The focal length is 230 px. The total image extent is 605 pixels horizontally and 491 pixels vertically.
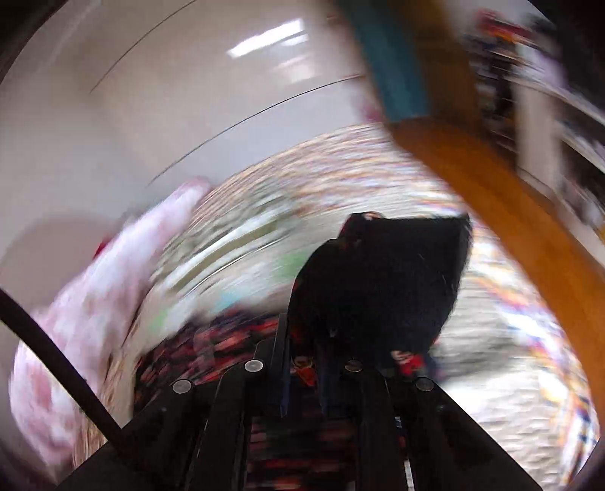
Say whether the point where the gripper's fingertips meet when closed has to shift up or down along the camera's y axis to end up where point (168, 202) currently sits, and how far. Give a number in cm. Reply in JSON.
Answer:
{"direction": "up", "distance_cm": 32.9}

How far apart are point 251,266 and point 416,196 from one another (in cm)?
40.5

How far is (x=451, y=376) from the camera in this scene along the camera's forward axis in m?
0.200

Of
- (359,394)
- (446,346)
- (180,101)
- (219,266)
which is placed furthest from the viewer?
(180,101)

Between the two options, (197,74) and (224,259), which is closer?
(224,259)

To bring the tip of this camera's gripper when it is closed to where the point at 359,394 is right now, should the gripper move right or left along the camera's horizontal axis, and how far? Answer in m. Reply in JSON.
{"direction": "right", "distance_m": 0.020}

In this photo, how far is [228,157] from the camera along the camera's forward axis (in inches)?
76.39

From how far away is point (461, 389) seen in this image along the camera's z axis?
7.06 inches

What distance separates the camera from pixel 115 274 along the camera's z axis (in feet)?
2.117

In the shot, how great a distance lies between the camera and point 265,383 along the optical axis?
7.4 cm

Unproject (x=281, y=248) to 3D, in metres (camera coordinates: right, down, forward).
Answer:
(-0.026, -0.015, 0.485)

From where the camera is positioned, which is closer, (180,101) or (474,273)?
(474,273)

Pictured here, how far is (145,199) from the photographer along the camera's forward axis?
6.516ft

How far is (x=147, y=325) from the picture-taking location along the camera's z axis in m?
0.562

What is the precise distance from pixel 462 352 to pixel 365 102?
2303 millimetres

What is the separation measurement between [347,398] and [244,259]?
47.8 cm

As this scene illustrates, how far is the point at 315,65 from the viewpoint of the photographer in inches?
60.12

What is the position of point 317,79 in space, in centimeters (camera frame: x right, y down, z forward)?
(20.4, -155.3, 161.0)

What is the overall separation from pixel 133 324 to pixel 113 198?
1.958 meters

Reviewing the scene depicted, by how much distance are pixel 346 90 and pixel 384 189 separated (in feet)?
5.941

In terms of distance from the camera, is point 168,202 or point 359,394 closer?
point 359,394

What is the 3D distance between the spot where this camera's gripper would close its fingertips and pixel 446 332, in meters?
0.237

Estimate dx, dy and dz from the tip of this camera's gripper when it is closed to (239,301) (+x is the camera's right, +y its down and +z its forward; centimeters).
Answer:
(-10.5, 4.9, 30.1)

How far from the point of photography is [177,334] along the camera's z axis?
0.454 metres

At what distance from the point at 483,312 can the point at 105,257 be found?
3.497 ft

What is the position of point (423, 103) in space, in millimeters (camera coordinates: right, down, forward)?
(1510, -1784, 1970)

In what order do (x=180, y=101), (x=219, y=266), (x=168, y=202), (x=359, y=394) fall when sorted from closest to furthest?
(x=359, y=394), (x=219, y=266), (x=168, y=202), (x=180, y=101)
